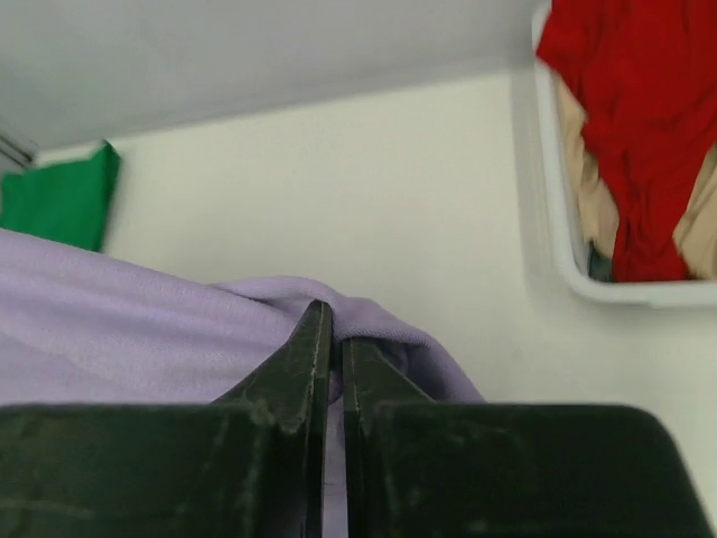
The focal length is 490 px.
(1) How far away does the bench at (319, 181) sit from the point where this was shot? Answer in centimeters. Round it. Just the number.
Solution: 64
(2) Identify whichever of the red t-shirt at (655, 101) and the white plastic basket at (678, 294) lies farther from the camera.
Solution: red t-shirt
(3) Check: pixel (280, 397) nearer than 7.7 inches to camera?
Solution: Yes
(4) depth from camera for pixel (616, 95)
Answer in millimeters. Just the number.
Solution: 455
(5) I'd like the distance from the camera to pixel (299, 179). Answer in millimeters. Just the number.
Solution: 654
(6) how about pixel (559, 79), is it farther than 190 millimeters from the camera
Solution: Yes
